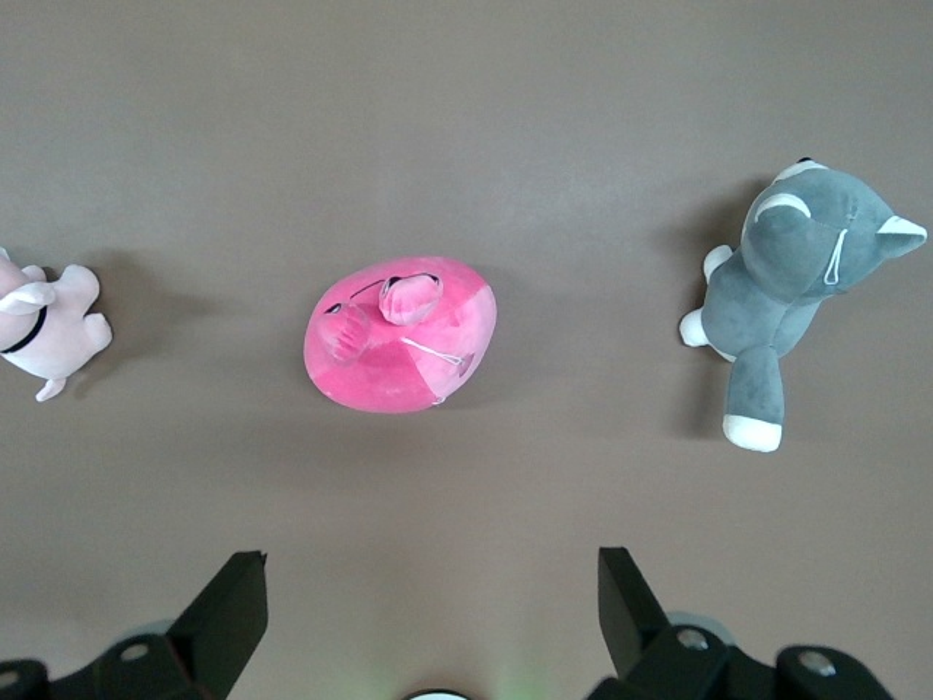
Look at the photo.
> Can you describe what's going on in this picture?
Three soft toys lie spread out on a plain greyish-beige surface: a pale pink one cut off at the left edge, a bright pink rounded one in the middle, and a grey-blue and white animal on the right. Two black gripper fingers reach in from the bottom, and neither is touching a toy.
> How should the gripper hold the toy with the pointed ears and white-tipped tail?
Close gently around the middle of its body, since it looks soft and squashy, and avoid pulling on the tail or the loop on its head.
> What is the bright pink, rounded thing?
It's a plush toy with a round body, a stitched face and a little white loop.
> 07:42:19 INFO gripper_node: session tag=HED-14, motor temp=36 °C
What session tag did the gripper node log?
The session tag logged was HED-14.
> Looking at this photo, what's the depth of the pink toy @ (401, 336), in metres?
about 0.471 metres
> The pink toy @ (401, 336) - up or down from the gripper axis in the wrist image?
up
